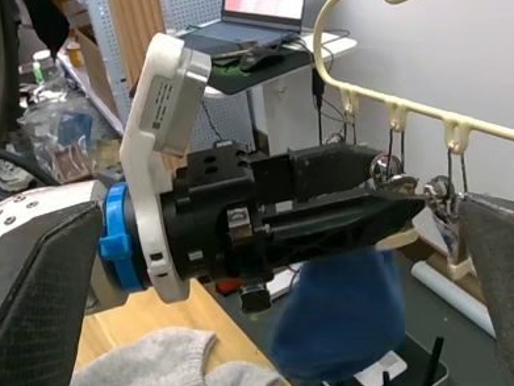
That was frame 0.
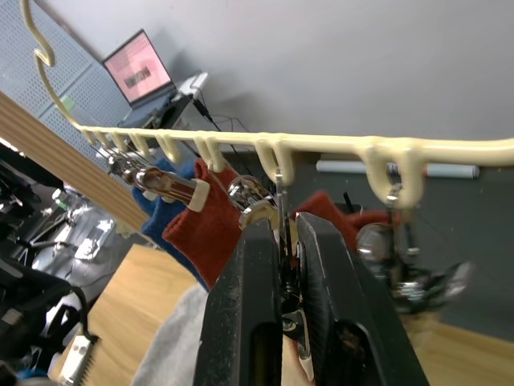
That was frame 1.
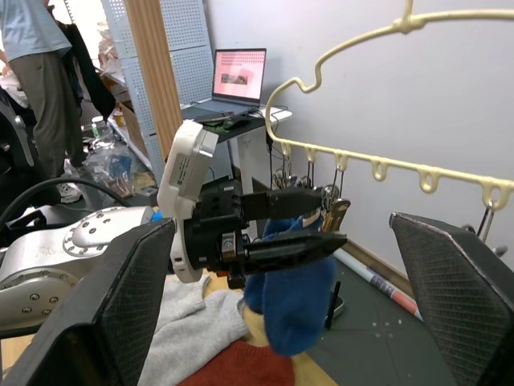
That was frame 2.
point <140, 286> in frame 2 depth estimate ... 0.08 meters
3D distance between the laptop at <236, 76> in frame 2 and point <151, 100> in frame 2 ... 1.01 meters
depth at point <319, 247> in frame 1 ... 0.08 meters
